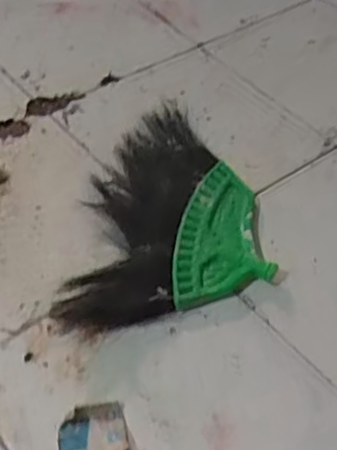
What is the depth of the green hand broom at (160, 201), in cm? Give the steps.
Edges: (49, 313), (257, 244)
True size ≈ 27.1 cm
Size in the image = √((257 - 49)² + (313 - 244)²) = 219 px
Focal length ≈ 650 px
Distance = focal length · true size / size in the image = 650 · 27.1 / 219 = 80.4 cm
